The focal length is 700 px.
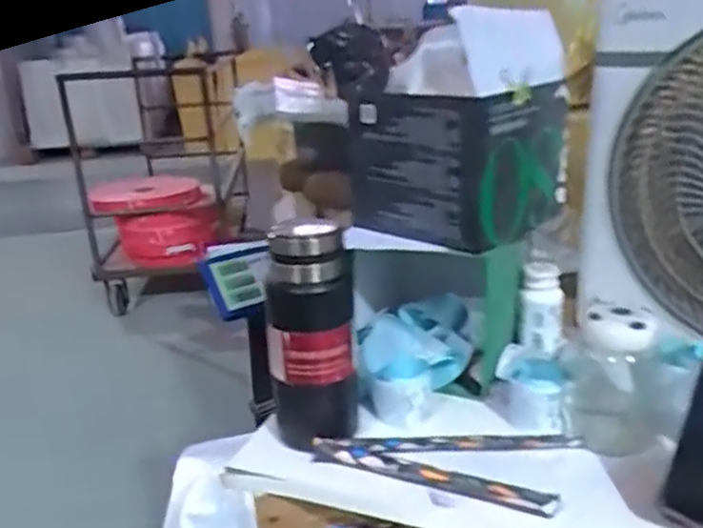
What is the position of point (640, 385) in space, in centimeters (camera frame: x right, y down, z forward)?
(28.5, 12.0, 68.5)

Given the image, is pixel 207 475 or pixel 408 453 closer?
pixel 408 453

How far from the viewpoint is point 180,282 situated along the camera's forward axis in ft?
8.151

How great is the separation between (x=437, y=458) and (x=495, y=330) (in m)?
0.186

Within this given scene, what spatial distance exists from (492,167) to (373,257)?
5.79 inches

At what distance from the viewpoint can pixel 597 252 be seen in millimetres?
772

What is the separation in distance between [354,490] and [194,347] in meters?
1.677

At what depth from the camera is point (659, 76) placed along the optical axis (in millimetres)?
687

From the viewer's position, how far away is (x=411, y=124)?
698 millimetres

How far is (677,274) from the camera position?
73.4 centimetres

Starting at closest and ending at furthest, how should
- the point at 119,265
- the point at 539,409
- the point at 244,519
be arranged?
the point at 539,409 < the point at 244,519 < the point at 119,265

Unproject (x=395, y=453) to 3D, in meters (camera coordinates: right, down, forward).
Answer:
(0.040, 0.172, 0.634)

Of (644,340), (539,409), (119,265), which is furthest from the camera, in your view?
(119,265)

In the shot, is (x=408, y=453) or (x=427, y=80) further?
(x=427, y=80)

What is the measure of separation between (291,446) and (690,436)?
13.67 inches

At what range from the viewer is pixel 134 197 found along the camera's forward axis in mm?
2286

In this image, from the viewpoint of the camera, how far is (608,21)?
0.676 metres

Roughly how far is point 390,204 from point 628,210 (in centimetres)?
25.5

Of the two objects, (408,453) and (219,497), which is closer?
(408,453)

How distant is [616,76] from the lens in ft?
2.343

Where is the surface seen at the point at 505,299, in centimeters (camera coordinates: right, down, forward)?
(16.8, 3.9, 75.8)

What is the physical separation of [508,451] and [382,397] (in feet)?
0.432

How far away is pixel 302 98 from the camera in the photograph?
149.2 cm
